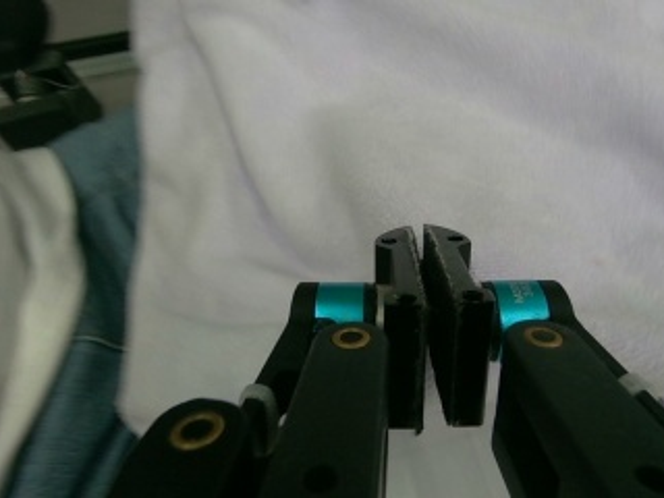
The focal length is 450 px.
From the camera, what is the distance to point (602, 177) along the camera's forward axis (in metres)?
0.182

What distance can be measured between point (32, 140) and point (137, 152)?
855 millimetres

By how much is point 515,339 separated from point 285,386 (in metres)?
0.038

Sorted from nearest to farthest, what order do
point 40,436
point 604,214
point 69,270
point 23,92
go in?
point 604,214
point 40,436
point 69,270
point 23,92

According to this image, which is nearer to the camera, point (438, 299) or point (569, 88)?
point (438, 299)

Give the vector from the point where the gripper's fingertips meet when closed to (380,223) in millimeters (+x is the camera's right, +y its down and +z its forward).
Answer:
(2, -17, 74)

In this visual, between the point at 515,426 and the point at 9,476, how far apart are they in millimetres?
257

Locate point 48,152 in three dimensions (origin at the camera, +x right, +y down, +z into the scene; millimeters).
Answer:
(-215, -74, 362)

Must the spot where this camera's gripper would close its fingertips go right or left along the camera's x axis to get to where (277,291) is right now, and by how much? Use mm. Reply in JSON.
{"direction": "left", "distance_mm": 41}

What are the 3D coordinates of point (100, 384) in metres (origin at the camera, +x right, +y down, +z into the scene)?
(-0.132, 0.078, 0.270)

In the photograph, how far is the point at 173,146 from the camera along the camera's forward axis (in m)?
0.227

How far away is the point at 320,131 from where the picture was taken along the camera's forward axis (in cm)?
21.1

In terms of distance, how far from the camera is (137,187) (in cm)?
34.4

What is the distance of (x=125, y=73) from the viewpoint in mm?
1262

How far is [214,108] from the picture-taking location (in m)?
0.229

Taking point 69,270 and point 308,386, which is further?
point 69,270

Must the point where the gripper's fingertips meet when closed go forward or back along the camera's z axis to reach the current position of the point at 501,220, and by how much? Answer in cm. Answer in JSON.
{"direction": "forward", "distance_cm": 6.9}

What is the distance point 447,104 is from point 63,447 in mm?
257

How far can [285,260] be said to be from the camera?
0.196 meters

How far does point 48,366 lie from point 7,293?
0.147 ft

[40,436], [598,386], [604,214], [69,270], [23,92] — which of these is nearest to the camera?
[598,386]

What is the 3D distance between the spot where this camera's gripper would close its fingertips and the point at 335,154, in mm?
106

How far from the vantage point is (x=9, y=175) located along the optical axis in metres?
0.320

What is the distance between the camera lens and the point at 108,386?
10.79 inches

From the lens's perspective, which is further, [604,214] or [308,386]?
[604,214]

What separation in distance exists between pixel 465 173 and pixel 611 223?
63 millimetres

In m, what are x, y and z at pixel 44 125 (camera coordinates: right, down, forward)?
(-0.616, -0.266, 1.022)
